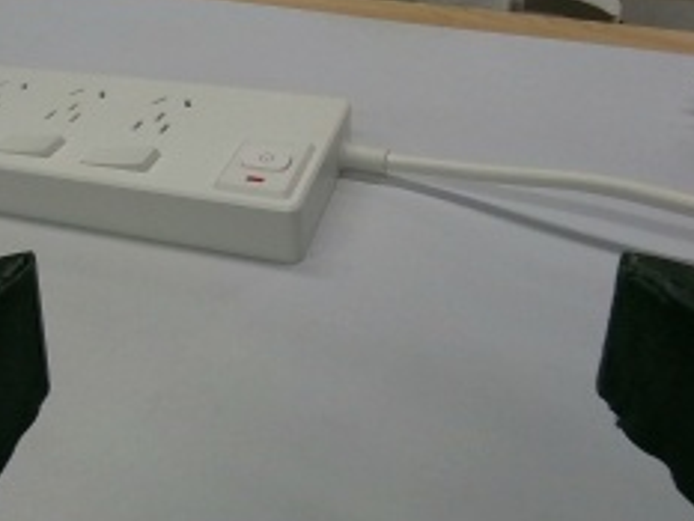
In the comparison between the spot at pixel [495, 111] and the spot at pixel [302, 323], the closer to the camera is the spot at pixel [302, 323].
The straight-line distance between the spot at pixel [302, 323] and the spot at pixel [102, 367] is 65 mm.
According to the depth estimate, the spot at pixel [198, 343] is 205 mm from the camera.
